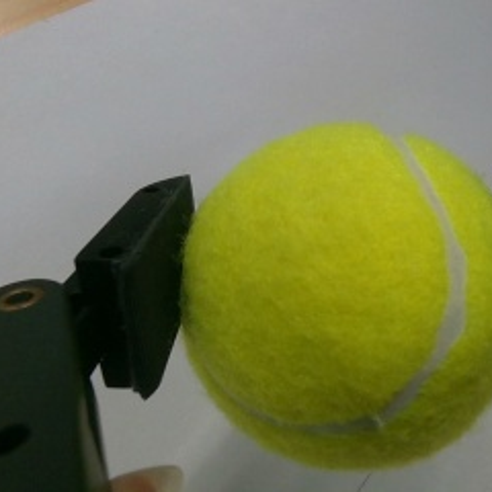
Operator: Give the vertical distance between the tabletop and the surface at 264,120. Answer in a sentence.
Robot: It's 0.0 cm up.
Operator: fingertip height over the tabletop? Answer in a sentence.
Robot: The tips are 8.9 cm up.
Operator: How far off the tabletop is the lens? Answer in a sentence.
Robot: The camera is at 17.7 cm.
